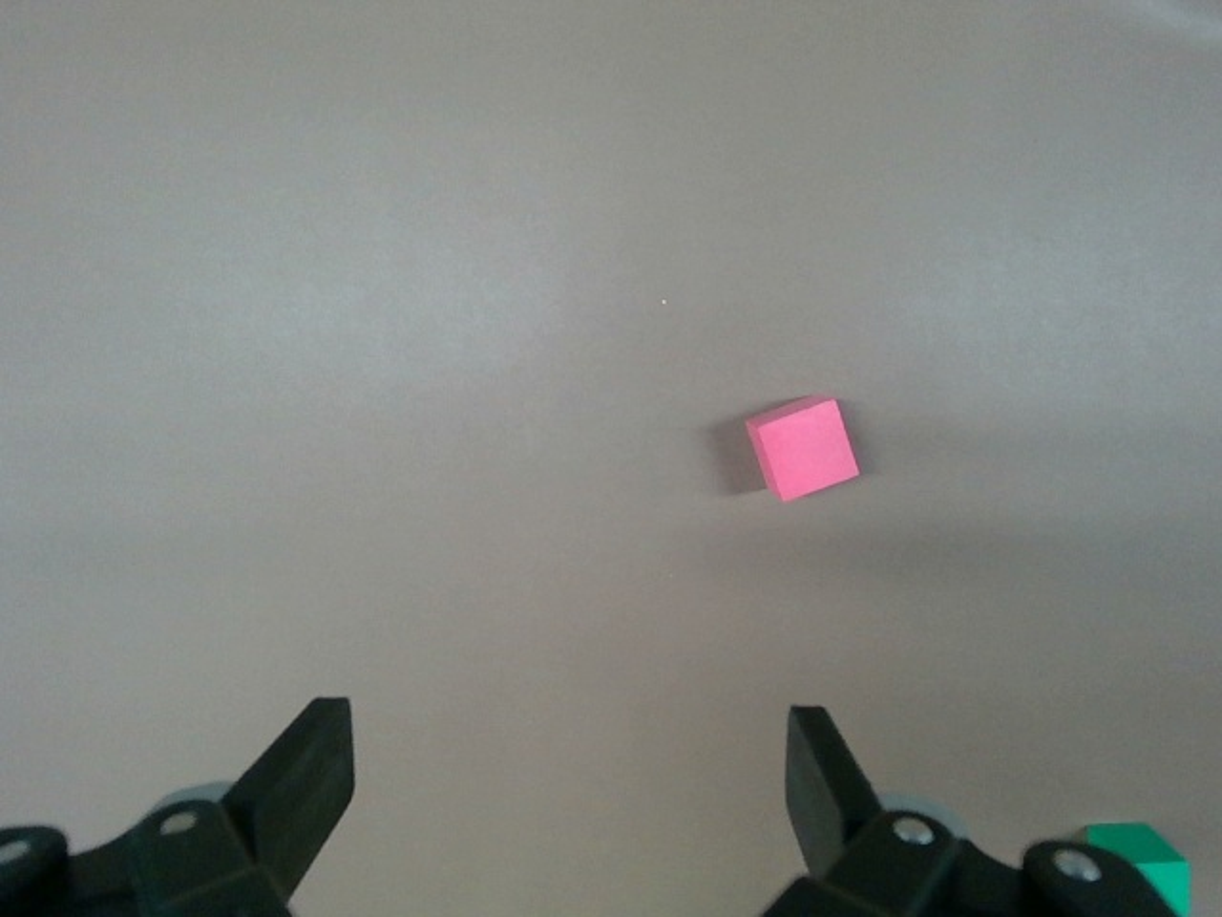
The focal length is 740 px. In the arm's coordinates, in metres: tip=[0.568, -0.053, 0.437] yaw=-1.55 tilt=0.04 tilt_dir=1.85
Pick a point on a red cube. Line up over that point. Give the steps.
Red cube: at (802, 449)
Going straight down, the gripper lands at: (626, 489)
Gap right in the image ≈ 0.129 m
Gap up in the image ≈ 0.034 m
Image right, in the arm's axes = (cos(yaw), sin(yaw)) = (cos(-1.55), sin(-1.55)) = (0.021, -1.000)
Image up, in the arm's axes = (-sin(yaw), cos(yaw)) = (1.000, 0.021)
Move = gap right * image right + gap up * image up = 0.129 * (0.021, -1.000) + 0.034 * (1.000, 0.021) = (0.037, -0.128) m
Target = tip + move = (0.568, -0.053) + (0.037, -0.128) = (0.605, -0.181) m
Distance to move = sqrt(0.037^2 + (-0.128)^2) = 0.133 m
Lined up before moving (within 0.02 m)? 0.133 >= 0.02, so no
